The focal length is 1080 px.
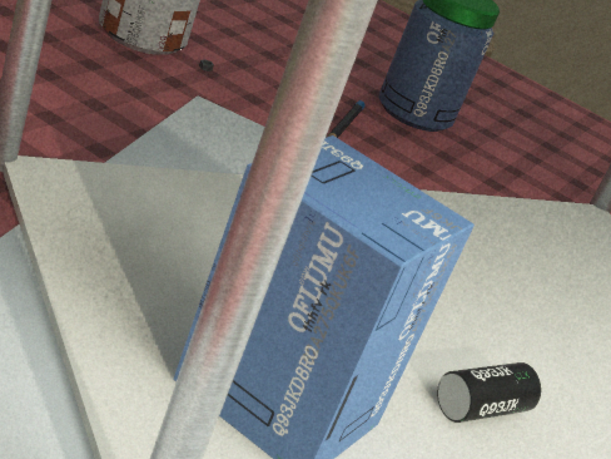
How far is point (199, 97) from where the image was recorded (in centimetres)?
79.5

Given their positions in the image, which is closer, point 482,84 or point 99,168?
point 99,168

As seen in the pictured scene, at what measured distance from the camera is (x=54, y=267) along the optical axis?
0.551 meters

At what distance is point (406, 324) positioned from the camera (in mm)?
470

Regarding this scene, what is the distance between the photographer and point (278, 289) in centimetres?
45.7

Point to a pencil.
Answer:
(347, 119)

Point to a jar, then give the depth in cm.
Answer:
(438, 55), 84.8 cm

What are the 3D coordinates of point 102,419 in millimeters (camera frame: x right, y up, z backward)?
(-89, -83, -469)

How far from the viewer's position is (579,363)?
642mm

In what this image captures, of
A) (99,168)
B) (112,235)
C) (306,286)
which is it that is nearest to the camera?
(306,286)

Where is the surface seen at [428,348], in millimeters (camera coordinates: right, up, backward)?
(69, -66, -602)

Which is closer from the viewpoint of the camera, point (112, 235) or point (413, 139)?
point (112, 235)

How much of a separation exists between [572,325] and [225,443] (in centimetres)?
28.3

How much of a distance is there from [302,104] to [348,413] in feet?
0.678

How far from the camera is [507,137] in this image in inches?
36.85

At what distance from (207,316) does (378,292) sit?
104mm

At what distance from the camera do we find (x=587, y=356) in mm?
651

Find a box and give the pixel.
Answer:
(339, 310)

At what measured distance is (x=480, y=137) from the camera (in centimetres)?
91.5

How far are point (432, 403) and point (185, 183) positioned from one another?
0.212 meters

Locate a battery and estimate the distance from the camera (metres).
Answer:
(488, 391), 0.544 metres
